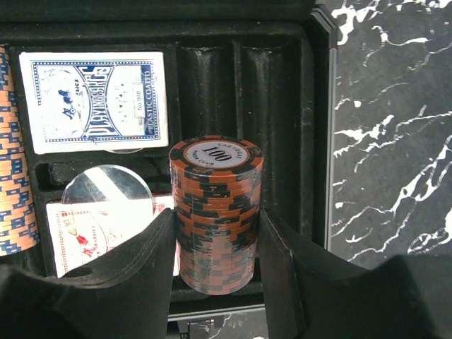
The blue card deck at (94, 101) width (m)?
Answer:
0.065 m.
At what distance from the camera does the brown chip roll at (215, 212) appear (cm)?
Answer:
12.2 cm.
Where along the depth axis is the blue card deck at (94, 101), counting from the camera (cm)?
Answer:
20.5 cm.
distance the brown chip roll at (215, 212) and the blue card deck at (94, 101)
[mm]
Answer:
134 mm.
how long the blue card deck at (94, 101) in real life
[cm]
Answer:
9.2 cm.
